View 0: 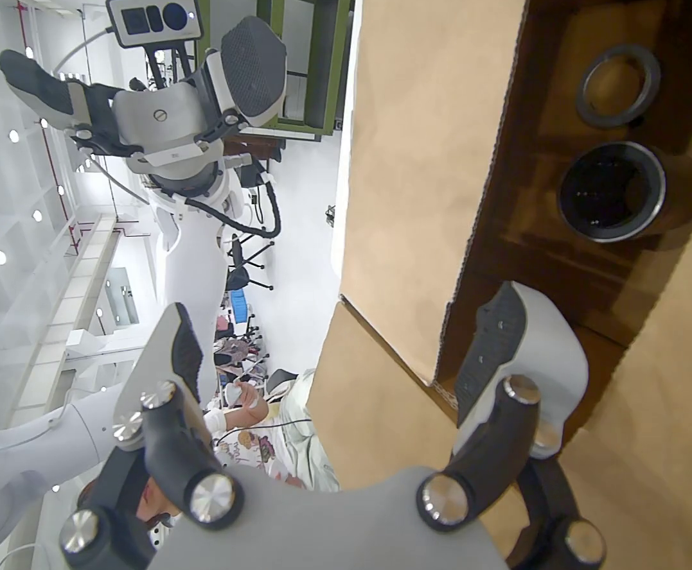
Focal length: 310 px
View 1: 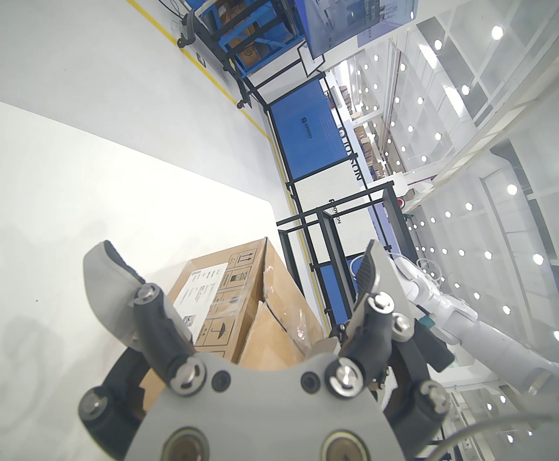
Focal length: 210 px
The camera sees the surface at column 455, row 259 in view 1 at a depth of 162.4 inches.
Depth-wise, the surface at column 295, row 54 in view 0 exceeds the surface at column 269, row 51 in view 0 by 53.9 inches.
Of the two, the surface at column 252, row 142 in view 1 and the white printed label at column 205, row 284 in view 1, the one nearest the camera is the white printed label at column 205, row 284 in view 1.
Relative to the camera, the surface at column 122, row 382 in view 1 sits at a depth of 2.8 inches.
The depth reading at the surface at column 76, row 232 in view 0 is 204.5 inches.
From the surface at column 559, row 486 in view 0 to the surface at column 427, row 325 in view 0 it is 3.8 inches.
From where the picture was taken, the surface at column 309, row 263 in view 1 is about 123.5 inches away.
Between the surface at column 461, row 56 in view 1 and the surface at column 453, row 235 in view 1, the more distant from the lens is the surface at column 453, row 235 in view 1.
